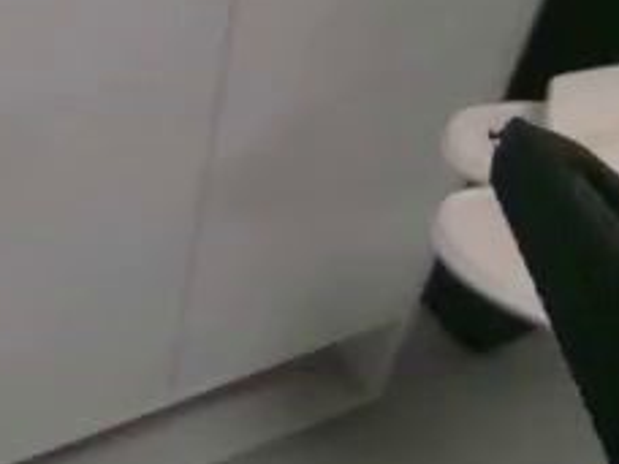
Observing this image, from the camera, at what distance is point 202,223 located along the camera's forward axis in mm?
489

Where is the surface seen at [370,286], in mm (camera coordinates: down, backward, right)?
(38, -659, 39)

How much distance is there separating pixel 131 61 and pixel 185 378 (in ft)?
0.934

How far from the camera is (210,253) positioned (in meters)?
0.513

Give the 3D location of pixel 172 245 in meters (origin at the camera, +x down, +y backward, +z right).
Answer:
(0.007, -0.488, -0.077)

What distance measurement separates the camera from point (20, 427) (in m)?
0.517

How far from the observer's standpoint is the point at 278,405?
78.2 centimetres

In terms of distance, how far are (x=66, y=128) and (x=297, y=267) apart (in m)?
0.232

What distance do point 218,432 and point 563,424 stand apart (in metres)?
0.316

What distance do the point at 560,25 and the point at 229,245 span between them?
0.233m

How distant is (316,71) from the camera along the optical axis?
0.461 meters

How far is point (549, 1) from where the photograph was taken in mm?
538

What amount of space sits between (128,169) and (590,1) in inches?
11.43

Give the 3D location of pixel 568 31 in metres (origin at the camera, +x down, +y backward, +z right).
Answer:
(-0.119, -0.559, 0.147)

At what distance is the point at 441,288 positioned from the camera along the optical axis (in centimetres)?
90.7

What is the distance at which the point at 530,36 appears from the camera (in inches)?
22.06

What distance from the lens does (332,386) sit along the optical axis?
81.4 centimetres

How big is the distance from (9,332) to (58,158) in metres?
0.116
